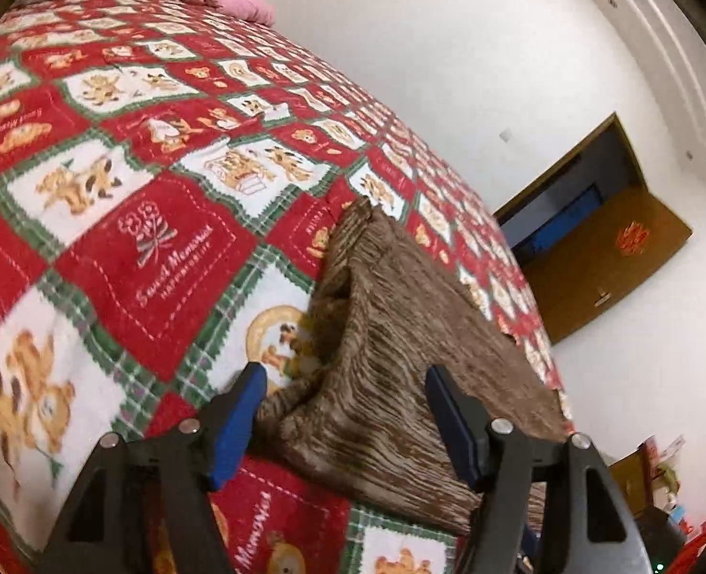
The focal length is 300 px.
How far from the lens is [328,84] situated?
0.61m

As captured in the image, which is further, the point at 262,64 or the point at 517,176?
the point at 517,176

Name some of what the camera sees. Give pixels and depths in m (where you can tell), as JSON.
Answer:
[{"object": "bed", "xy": [113, 206], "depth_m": 0.107}, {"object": "knit", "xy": [400, 350], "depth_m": 0.165}, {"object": "door", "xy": [607, 254]}]

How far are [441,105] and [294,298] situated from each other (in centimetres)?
216.9

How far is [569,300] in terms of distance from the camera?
1973 mm

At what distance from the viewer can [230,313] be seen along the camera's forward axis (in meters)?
0.12

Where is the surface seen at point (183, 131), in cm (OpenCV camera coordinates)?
(-13.2, -12.4, 17.8)

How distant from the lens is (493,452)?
0.221 ft

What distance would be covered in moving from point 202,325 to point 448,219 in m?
0.47

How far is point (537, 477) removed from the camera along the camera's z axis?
6.1 cm

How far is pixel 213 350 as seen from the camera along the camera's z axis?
0.11 m

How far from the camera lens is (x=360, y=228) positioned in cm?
22.5

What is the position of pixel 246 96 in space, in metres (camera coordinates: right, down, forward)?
(-0.131, -0.240, 0.292)

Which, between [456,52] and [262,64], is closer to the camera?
[262,64]

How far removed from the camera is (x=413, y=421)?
155 mm

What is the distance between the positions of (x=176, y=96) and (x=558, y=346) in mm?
2644

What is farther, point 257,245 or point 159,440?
point 257,245

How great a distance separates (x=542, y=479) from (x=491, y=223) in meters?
1.00
